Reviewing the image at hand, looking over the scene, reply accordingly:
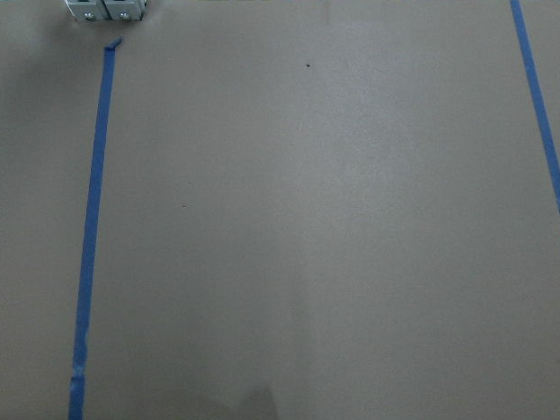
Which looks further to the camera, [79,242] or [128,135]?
[128,135]

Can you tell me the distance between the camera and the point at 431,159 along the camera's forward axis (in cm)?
36.6

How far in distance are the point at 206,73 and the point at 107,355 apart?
0.829 feet

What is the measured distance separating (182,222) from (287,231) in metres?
0.085

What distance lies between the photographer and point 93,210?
0.340 metres

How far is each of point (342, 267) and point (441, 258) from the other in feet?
0.272

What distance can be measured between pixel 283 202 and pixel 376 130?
0.108 m

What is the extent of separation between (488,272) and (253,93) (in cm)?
25.3

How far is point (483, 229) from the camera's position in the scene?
348 mm

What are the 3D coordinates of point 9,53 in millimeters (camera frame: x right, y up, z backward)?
(-251, 145, -385)

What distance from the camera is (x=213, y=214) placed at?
34.3cm

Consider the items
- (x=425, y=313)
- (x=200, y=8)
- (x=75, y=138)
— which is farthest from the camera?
(x=200, y=8)

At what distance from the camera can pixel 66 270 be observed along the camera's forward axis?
325 millimetres

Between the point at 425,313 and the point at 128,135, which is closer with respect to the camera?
the point at 425,313

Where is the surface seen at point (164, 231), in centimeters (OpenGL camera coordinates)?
(-9.3, -1.7, -33.7)

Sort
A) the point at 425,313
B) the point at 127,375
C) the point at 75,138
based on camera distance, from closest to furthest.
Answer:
the point at 127,375 < the point at 425,313 < the point at 75,138

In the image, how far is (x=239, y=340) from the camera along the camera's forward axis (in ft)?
1.032

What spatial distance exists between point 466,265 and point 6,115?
16.25 inches

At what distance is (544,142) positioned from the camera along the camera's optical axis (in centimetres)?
37.4

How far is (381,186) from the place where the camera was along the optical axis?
356 millimetres

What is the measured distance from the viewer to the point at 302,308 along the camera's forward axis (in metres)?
0.323

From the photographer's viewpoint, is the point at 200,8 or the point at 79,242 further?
the point at 200,8

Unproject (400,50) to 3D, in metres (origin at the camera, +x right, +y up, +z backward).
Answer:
(0.116, 0.154, -0.399)
